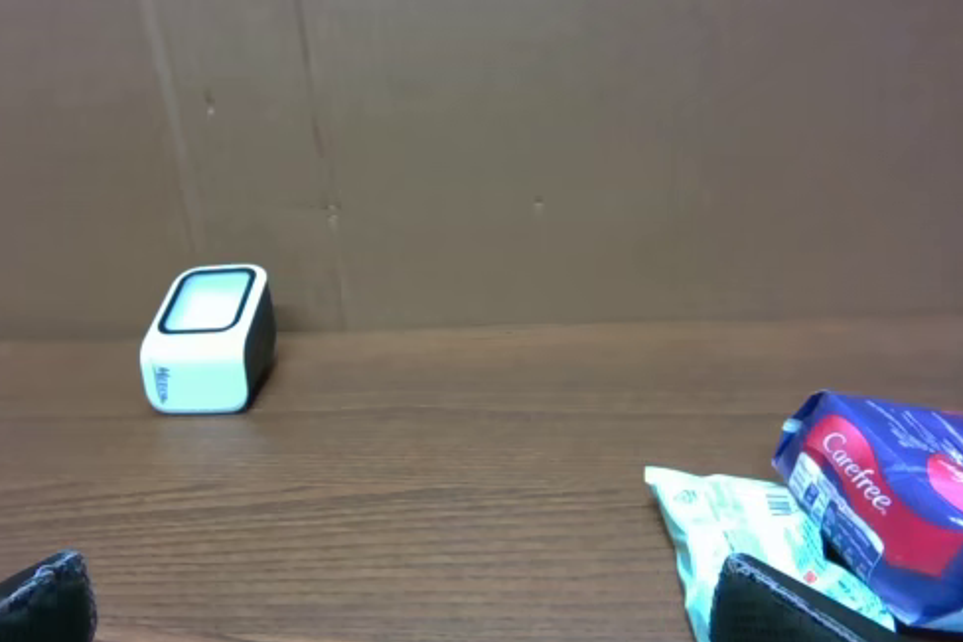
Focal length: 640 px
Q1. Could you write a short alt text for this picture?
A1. A robot gripper's view of a wooden surface with a small boxy object on the left and two packets on the right.

Q2. Right or left: which way to slide the gripper toward the purple pack seen at (916, 502)?
A2. right

Q3. Left or right of the gripper: the pale green packet seen at (742, 524)?
A3. right

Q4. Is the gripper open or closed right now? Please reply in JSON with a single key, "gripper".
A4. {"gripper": "open"}

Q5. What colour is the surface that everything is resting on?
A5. The surface is brown, with a wood grain.

